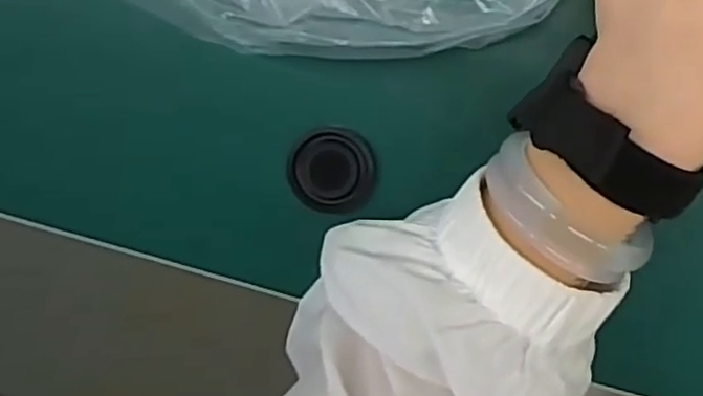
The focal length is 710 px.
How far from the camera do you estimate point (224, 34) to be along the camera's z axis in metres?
0.298

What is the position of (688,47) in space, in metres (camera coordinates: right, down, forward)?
(0.108, -0.048, 0.208)

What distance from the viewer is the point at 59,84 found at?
1.700 ft

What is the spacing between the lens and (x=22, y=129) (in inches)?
20.16

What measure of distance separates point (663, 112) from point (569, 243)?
55 mm

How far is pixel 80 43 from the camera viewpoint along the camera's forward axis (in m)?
0.510

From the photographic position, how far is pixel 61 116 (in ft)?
1.742

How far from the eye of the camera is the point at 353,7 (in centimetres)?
27.0

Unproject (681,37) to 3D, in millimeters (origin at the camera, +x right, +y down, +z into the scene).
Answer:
(105, -51, 208)

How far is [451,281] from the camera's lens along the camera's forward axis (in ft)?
0.836

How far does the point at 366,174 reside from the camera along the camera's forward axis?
334 millimetres

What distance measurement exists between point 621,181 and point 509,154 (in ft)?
0.148

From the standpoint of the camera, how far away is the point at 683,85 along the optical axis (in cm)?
21.0

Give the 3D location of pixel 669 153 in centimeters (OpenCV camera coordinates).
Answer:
(10.2, -1.4, 21.3)
